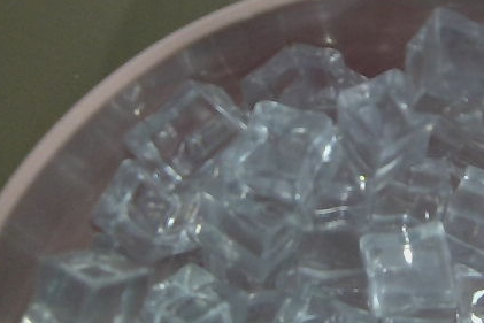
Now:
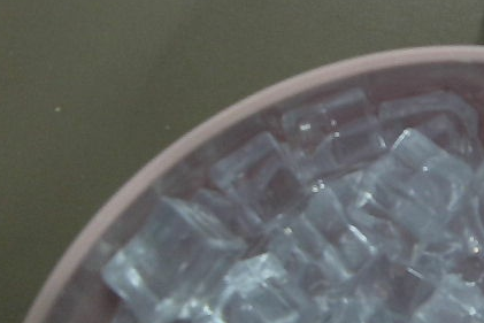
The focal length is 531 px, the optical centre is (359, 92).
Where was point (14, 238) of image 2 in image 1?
out of view
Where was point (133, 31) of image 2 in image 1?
out of view
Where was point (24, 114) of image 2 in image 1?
out of view
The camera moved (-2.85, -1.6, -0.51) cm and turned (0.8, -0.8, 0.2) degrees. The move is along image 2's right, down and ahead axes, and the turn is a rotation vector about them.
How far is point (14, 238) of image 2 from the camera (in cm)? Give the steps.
In image 1: out of view, so can't triangulate
Estimated depth ≈ 19.7 cm
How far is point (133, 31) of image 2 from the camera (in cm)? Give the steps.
In image 1: out of view, so can't triangulate
Estimated depth ≈ 20.0 cm
